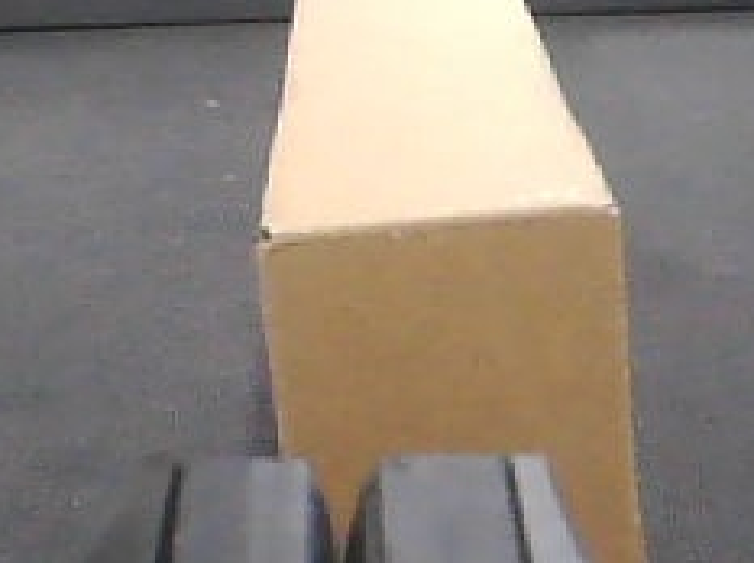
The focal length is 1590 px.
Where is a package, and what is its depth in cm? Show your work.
Position in the image: (435, 263)
Endpoints: (264, 307), (626, 281)
Apparent size = sqrt((626 - 264)**2 + (307 - 281)**2) = 363 px
Physical size ~ 5.5 cm
Distance = focal length * physical size / apparent size = 1590 * 5.5 / 363 = 24.1 cm
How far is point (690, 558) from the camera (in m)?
0.414
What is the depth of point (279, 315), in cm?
24.6
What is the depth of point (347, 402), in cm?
25.3
